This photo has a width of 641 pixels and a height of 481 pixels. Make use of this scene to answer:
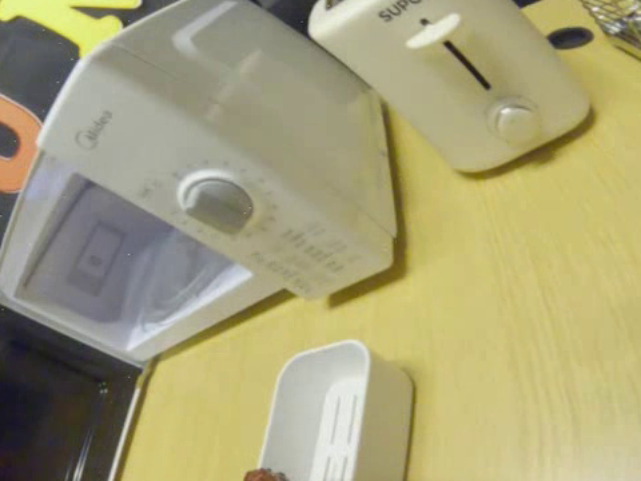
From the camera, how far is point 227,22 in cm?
28.3

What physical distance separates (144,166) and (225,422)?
250mm

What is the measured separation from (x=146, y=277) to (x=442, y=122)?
447 millimetres

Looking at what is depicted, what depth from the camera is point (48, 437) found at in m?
0.356

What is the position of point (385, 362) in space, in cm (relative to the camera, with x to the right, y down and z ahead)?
(3.3, 6.5, 19.8)

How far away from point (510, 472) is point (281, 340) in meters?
0.229

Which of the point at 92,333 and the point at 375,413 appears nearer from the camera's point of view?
the point at 375,413

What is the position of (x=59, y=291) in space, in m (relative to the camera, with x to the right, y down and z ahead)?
(-0.314, 0.057, 0.444)

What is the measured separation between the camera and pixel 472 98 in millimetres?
240

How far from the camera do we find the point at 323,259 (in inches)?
10.76

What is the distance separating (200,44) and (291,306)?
249 millimetres

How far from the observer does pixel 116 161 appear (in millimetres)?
210

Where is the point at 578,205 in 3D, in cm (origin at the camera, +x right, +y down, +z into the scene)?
(15.7, -3.5, 22.5)

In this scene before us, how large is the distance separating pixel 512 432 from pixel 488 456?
17 millimetres

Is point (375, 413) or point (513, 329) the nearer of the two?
point (375, 413)

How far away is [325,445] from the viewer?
21.4 cm

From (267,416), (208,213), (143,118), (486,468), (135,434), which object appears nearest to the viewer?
(486,468)

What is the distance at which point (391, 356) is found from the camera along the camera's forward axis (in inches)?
9.96

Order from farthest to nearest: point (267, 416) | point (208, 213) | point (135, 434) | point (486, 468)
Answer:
point (135, 434) → point (267, 416) → point (208, 213) → point (486, 468)

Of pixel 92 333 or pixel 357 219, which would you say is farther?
pixel 92 333

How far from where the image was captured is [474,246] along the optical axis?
26.6 cm

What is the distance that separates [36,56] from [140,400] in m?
0.716

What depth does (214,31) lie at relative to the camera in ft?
0.840
